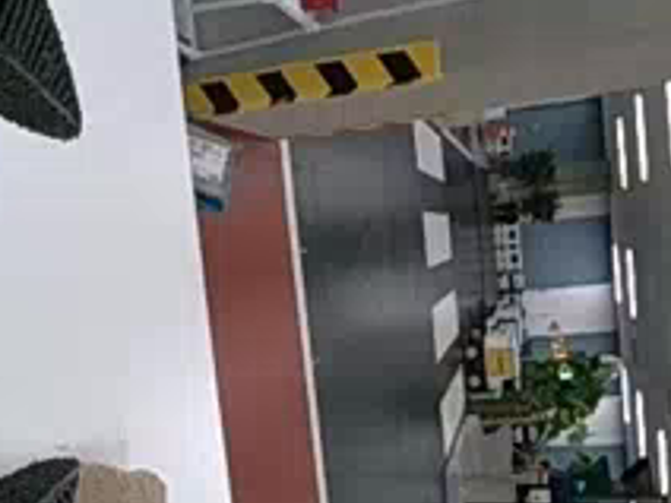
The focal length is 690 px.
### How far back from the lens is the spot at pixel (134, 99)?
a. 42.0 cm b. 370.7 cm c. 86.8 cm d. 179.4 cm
a.

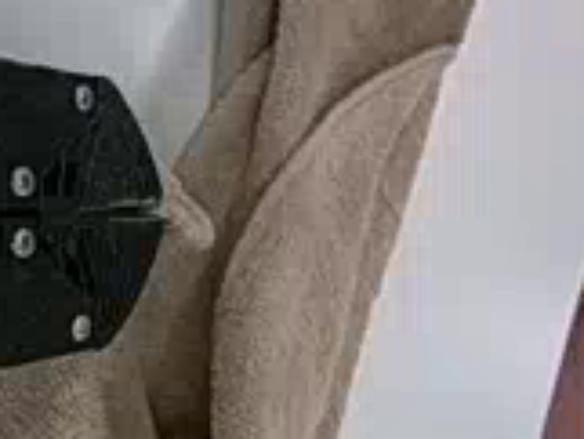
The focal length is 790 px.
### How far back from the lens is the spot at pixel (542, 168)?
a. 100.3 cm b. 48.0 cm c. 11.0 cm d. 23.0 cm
b.

